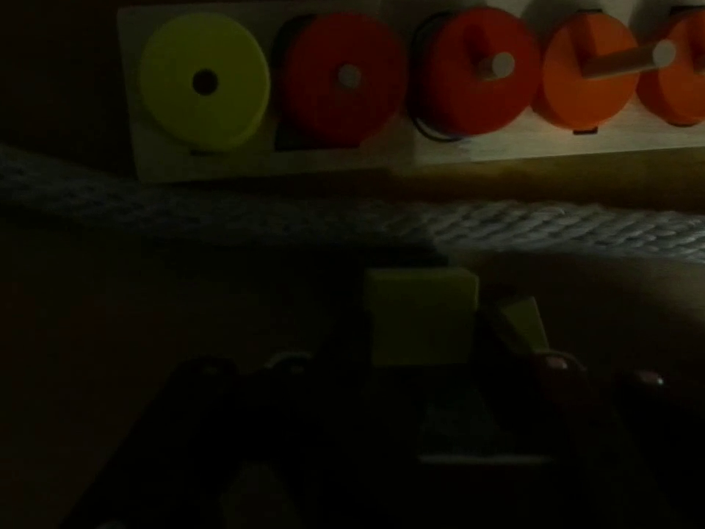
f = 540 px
From the viewpoint of this photo, pixel (276, 180) is 186 mm away.
A string stretched from pixel (276, 180) to pixel (515, 220) would measure 85 mm.
Measured from the camera, pixel (156, 170) is 169 mm away.
